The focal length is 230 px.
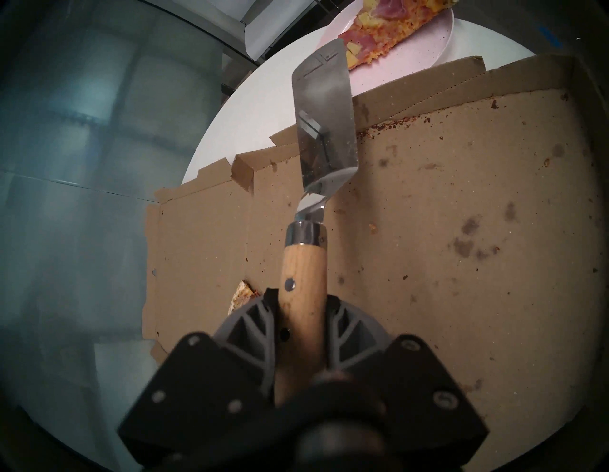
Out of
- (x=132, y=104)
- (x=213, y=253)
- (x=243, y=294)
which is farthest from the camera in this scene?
(x=132, y=104)

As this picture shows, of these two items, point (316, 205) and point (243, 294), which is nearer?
point (316, 205)

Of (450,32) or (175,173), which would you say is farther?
(175,173)

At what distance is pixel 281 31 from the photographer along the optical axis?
41.71 inches

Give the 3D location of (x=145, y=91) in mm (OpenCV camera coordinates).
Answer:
(-689, -626, 873)

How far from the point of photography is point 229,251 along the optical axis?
1.293 ft

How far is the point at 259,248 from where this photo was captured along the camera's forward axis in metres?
0.341

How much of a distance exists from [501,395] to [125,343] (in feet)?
2.759

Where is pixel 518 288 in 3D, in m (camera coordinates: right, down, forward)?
(0.154, 0.039, 0.141)

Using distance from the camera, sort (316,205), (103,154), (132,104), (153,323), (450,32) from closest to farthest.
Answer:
(316,205), (450,32), (153,323), (103,154), (132,104)

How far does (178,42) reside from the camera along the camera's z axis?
1.093m

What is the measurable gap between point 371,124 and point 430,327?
0.204 meters

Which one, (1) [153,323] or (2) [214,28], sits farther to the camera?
(2) [214,28]

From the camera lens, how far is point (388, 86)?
0.637ft

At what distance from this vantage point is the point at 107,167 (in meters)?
0.692

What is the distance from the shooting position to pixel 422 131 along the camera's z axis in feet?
0.663

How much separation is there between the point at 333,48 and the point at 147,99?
1.101 metres

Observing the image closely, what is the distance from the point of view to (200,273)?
0.457 meters

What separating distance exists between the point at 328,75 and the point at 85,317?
2.664ft

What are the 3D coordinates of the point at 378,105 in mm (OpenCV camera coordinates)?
(73, -126, 213)

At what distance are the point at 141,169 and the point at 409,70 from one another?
914mm

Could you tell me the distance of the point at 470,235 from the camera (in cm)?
16.8

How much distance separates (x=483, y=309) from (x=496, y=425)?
0.315 ft
